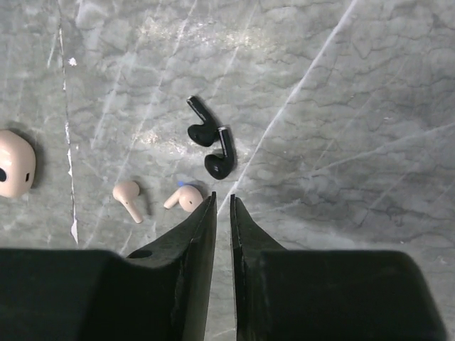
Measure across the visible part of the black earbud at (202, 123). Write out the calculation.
Real size ≈ 2.9 cm
Edge pixels: (201, 101), (203, 146)
Size in pixels = √((203 - 201)² + (146 - 101)²) = 45 px
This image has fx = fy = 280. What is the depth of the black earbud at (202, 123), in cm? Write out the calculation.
Depth = focal length × real size / size in pixels = 280 × 2.9 / 45 = 18.0 cm
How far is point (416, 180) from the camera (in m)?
0.150
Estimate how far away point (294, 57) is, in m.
0.150
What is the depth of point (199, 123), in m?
0.177
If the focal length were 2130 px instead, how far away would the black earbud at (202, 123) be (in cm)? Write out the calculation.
Depth = focal length × real size / size in pixels = 2130 × 2.9 / 45 = 137.3 cm
